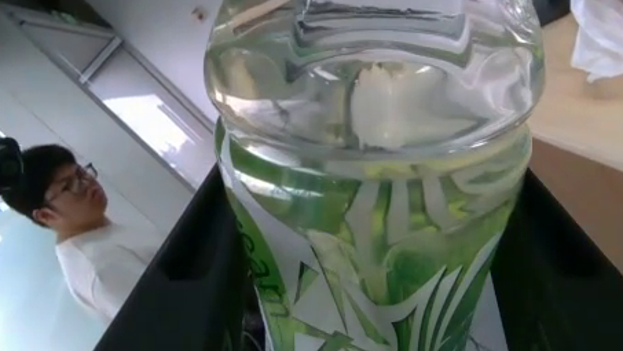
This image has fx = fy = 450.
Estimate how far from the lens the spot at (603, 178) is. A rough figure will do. The distance between the lens and the spot at (603, 178) is 1.19 meters.
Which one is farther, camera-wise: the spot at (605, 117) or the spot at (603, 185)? Of the two, the spot at (605, 117) and the spot at (603, 185), the farther is the spot at (603, 185).
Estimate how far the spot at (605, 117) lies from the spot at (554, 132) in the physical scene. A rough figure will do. The spot at (554, 132) and the spot at (605, 117) sit about 0.07 meters from each other.
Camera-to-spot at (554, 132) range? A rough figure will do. The estimated depth of the spot at (554, 132) from the camera is 0.57 meters.
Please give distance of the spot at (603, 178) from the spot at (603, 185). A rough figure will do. From the spot at (603, 178) to the spot at (603, 185) it is 0.04 meters.
